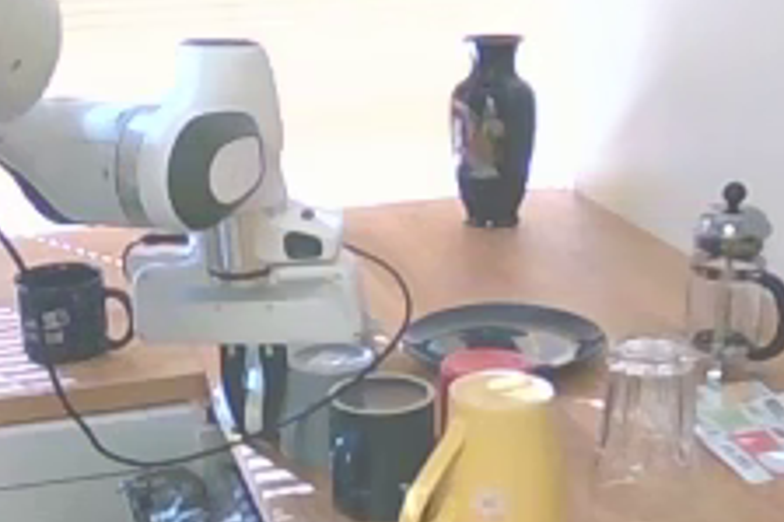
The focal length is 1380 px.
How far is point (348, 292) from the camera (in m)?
1.114
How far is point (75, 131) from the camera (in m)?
1.022
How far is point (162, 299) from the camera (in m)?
1.162
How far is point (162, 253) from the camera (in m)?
1.157
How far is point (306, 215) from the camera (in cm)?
111.5
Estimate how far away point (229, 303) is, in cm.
114.8
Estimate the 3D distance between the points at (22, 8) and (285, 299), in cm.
40.4
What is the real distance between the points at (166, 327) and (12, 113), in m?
0.359
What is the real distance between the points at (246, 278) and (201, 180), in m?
0.149
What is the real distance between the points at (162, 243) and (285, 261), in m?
0.115
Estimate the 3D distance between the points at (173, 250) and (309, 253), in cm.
12.7
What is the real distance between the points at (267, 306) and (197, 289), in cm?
6.1
